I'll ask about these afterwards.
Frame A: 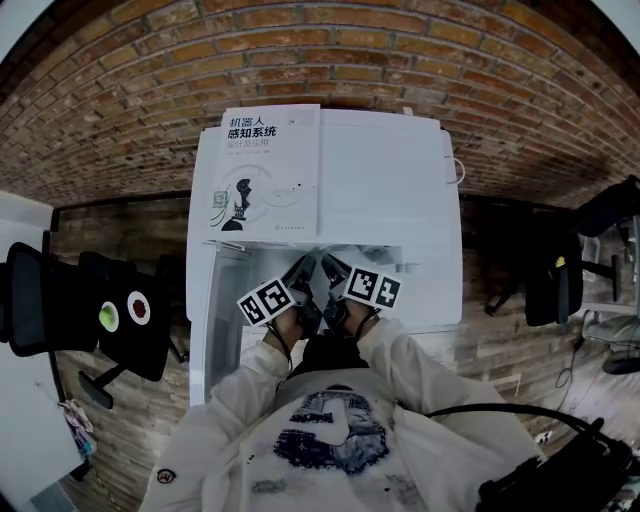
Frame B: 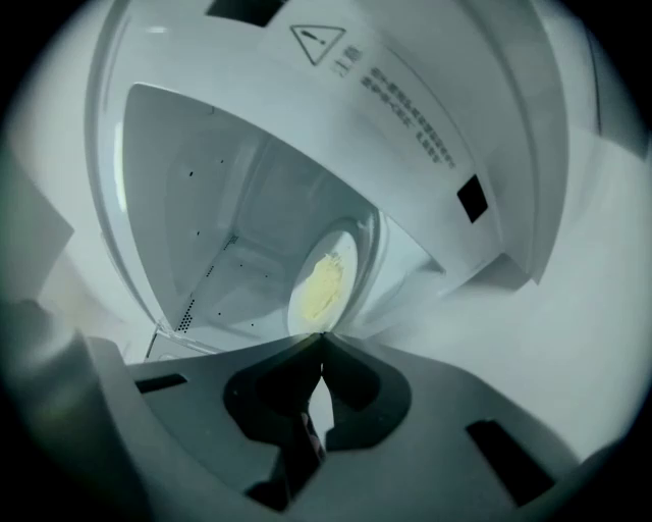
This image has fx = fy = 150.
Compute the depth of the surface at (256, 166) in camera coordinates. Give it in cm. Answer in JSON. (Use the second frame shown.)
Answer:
{"answer_cm": 23.4}
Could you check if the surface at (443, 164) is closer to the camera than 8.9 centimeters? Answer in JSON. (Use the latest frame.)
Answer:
{"answer": true}
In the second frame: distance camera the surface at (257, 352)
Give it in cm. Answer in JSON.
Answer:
{"answer_cm": 6.8}
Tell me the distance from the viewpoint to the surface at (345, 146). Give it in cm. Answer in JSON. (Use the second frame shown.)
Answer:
{"answer_cm": 4.1}
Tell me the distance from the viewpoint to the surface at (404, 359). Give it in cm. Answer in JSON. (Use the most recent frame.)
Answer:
{"answer_cm": 6.5}
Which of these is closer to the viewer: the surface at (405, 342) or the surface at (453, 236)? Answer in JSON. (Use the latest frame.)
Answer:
{"answer": "surface at (453, 236)"}
